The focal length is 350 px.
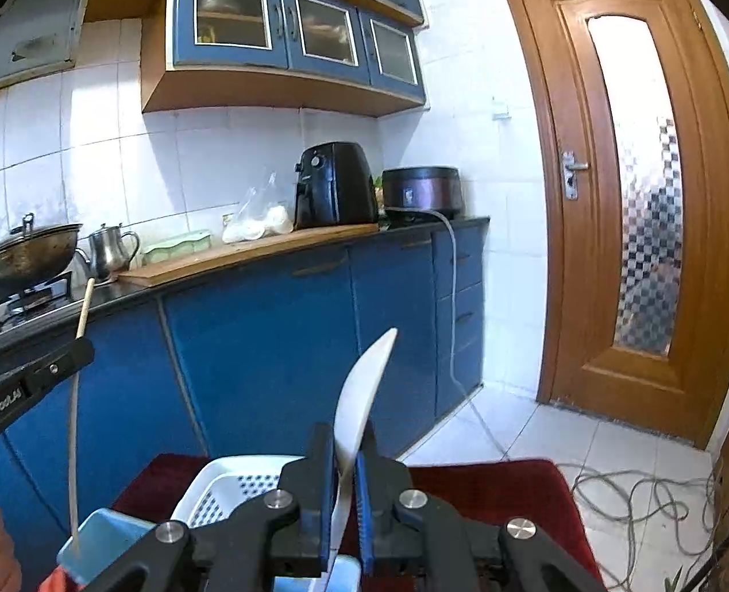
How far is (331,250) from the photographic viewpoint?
32.95 inches

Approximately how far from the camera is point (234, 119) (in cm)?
111.1

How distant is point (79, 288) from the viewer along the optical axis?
70.5cm

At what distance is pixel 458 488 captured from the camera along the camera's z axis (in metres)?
0.34

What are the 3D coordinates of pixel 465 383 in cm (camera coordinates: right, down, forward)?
(43.9, 36.8, 144.8)

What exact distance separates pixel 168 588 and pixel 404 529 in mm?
55

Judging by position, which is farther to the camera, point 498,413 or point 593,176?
point 498,413

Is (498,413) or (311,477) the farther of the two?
(498,413)

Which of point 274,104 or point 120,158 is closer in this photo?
point 120,158

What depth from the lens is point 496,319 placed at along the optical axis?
4.832 ft

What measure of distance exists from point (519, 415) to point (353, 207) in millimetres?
1064

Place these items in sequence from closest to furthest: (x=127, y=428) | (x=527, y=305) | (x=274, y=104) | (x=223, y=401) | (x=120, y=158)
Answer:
(x=127, y=428), (x=223, y=401), (x=120, y=158), (x=274, y=104), (x=527, y=305)

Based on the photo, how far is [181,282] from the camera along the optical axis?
0.57 m

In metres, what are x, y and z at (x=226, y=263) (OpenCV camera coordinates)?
(-0.256, -0.065, 0.621)

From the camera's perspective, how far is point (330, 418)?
0.89 meters

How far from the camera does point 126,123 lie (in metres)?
0.83

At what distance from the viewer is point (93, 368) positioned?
0.47 metres

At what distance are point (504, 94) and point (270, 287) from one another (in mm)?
1196

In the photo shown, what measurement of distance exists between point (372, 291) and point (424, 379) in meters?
0.44

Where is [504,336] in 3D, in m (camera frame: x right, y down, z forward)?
(0.619, 0.166, 1.467)

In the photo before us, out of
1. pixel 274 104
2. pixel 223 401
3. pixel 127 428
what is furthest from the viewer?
pixel 274 104

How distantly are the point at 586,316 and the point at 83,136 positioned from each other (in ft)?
6.08

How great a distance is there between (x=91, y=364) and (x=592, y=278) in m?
1.51
